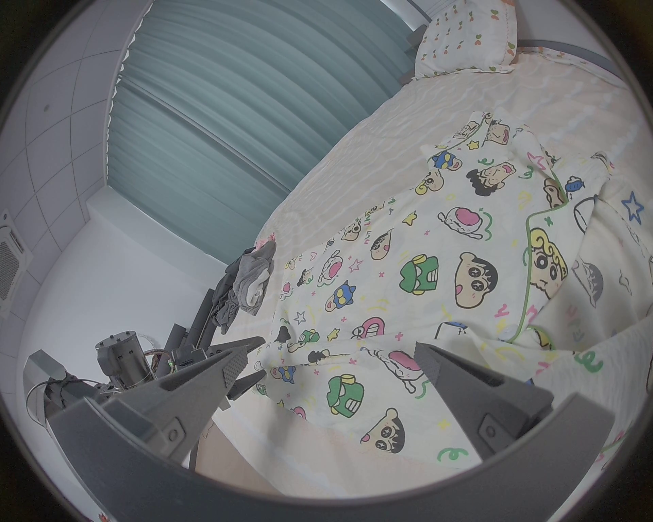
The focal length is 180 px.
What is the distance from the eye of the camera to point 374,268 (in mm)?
236

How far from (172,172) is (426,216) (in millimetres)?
2298

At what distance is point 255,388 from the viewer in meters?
0.26

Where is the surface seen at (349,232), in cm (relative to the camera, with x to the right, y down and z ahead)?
(4.1, -5.1, 30.7)

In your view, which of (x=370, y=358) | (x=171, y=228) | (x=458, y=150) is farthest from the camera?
(x=171, y=228)

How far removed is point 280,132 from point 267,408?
64.70 inches

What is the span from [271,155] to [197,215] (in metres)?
1.22

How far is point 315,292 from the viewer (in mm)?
307

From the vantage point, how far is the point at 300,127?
118.1cm

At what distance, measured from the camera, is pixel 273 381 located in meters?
0.24

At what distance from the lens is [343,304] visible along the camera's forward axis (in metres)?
0.25

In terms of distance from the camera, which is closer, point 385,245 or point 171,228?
point 385,245

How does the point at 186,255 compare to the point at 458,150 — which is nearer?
the point at 458,150

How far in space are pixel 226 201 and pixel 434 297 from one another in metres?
2.04

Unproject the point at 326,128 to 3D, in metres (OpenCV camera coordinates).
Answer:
(0.005, -1.047, 1.184)

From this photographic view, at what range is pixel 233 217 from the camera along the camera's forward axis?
1.84m

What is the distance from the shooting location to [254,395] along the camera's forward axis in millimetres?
283

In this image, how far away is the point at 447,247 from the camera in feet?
0.53

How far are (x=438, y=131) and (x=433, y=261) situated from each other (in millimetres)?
304

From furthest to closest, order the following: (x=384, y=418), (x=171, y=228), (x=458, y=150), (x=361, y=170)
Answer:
(x=171, y=228)
(x=361, y=170)
(x=458, y=150)
(x=384, y=418)

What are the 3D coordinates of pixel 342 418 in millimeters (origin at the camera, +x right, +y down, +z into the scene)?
(16, 159, 141)

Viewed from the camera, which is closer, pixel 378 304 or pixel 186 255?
pixel 378 304

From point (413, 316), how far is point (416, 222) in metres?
0.12
